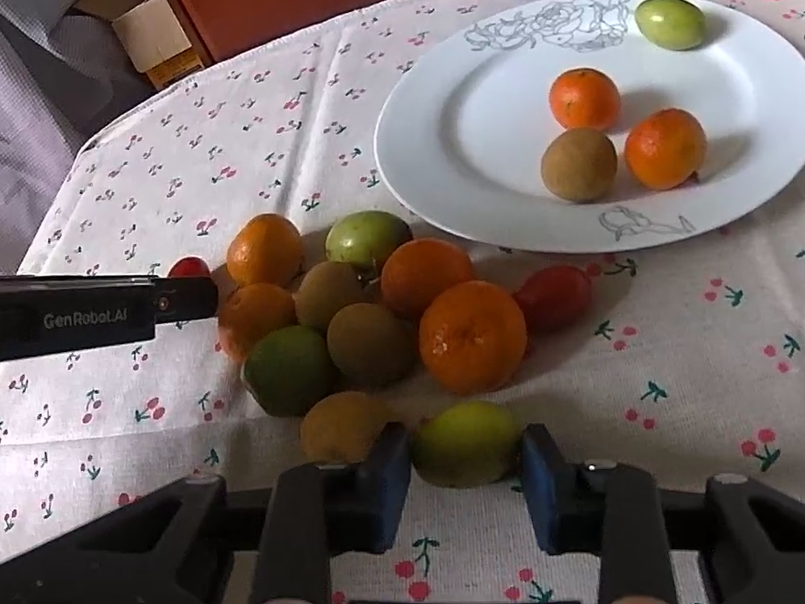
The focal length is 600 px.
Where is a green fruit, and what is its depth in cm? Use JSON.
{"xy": [468, 444], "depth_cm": 14.7}
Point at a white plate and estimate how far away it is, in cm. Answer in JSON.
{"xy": [468, 127], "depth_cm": 27.7}
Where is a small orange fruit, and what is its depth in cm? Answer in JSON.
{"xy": [665, 148], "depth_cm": 20.0}
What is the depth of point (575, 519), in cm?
9.3
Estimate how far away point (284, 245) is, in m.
0.237
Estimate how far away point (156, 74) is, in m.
0.566
